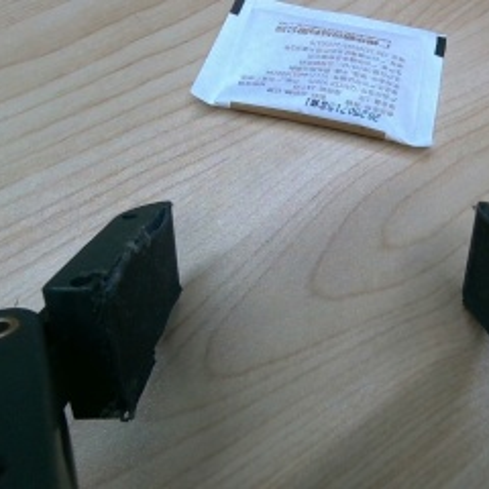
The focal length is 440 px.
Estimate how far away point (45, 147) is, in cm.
12.1
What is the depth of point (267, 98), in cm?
12.6
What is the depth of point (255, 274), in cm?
10.6
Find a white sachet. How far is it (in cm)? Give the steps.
Location: (316, 66)
Edges: (215, 46), (439, 92)
Apparent span = sqrt((439 - 215)**2 + (92 - 46)**2) = 229 px
Actual span ~ 7.0 cm
Distance from the camera = focal length * actual span / apparent span = 440 * 7.0 / 229 = 13.4 cm
